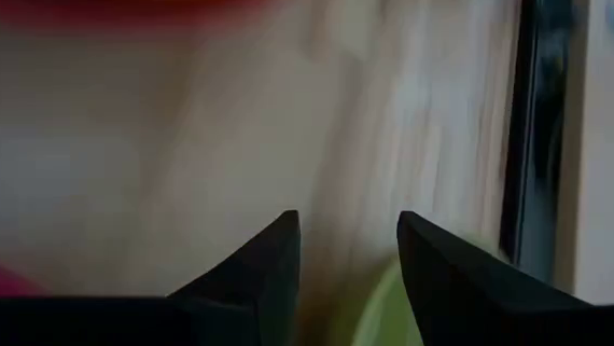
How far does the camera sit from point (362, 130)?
30.8 centimeters
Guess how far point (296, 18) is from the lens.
27.6 centimeters
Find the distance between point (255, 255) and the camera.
7.4 centimeters
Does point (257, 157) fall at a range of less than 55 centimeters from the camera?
yes
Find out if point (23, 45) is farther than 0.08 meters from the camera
yes
